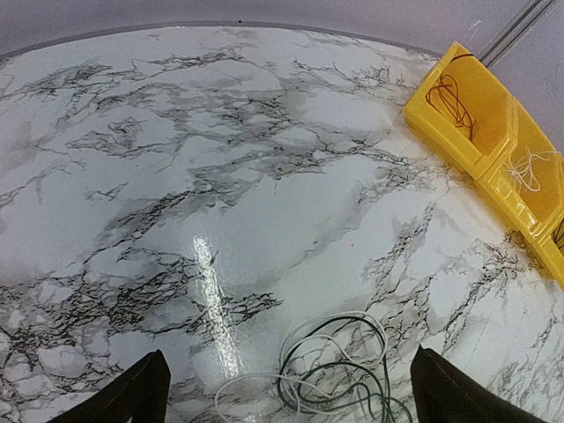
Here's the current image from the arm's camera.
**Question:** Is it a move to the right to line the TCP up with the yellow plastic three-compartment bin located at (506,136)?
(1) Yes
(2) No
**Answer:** (1)

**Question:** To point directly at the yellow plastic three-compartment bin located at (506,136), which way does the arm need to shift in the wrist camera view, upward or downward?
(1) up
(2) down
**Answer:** (1)

